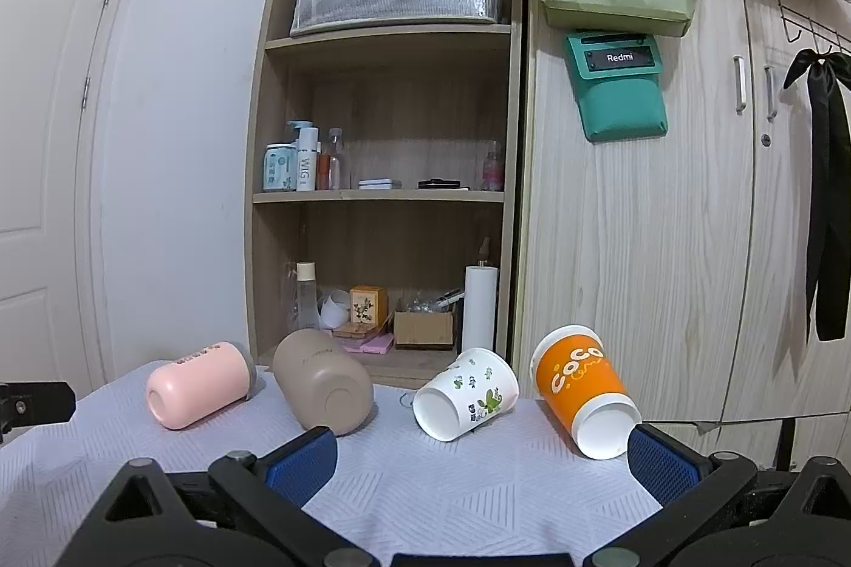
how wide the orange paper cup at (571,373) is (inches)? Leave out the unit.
2.6
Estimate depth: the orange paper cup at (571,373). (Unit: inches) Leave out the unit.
15.7
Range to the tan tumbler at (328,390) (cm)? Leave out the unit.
35.3
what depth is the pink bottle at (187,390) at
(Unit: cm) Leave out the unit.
33.7
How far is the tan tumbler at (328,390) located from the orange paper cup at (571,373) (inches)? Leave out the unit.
8.3
